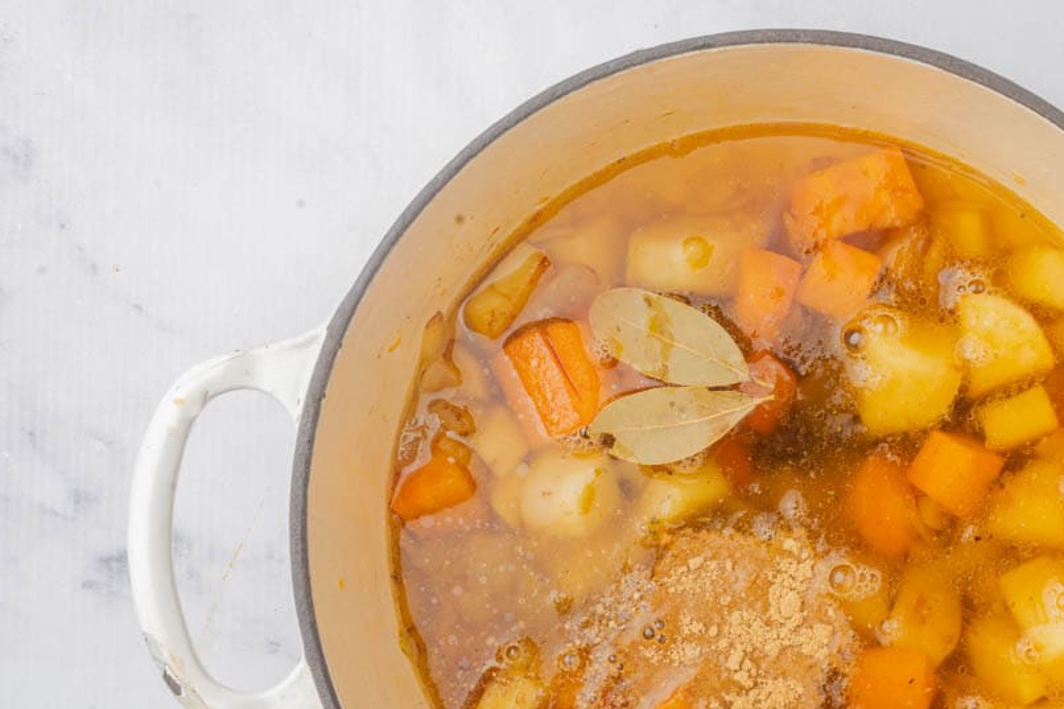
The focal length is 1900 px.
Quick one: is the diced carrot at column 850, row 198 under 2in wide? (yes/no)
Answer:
yes
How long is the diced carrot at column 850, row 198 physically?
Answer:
around 1.4in
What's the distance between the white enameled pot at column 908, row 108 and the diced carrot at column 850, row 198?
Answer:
around 1.2in
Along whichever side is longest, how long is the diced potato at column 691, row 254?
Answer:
around 1.5in
